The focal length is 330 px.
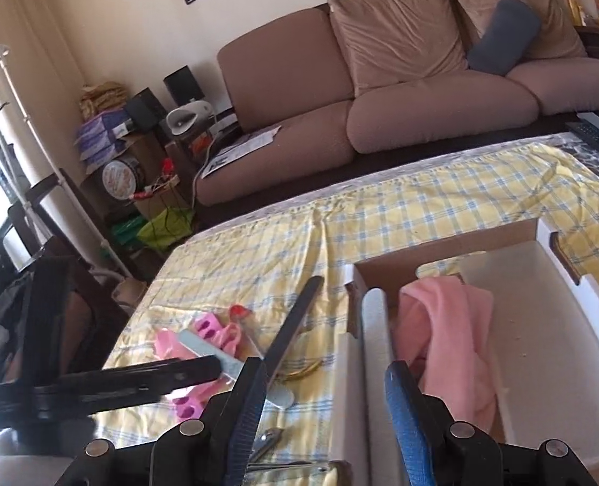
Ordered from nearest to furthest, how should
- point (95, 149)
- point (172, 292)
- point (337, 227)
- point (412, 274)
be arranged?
point (412, 274) < point (337, 227) < point (172, 292) < point (95, 149)

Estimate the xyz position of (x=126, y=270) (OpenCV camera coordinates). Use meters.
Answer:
(-0.753, 0.100, 1.295)

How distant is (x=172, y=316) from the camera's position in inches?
17.69

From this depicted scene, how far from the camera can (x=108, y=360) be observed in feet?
1.42

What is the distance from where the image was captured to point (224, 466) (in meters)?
0.06

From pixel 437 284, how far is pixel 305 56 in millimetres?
1487

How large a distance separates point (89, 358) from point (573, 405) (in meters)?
1.05

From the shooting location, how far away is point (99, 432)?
12.25 inches

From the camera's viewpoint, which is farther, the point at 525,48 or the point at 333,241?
the point at 525,48

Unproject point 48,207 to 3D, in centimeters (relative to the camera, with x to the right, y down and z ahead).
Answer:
(-129.6, -22.6, 133.9)

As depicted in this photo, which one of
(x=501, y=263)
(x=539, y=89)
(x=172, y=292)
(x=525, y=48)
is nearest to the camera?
(x=501, y=263)

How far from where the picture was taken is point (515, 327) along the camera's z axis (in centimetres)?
17.8

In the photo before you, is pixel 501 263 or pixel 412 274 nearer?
pixel 501 263

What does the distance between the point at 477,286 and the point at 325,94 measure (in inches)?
54.74

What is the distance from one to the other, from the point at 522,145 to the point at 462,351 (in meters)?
0.46

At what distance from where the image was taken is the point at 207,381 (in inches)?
8.15

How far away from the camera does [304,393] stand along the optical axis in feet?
0.85

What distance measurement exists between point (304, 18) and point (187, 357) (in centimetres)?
155.6

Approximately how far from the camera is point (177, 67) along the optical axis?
1617mm

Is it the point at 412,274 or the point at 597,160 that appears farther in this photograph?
the point at 597,160

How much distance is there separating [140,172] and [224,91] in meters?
0.63

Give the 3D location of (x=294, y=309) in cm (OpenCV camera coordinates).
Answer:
(-0.5, 7.0, 34.2)

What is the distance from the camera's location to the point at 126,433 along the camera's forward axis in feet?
0.97
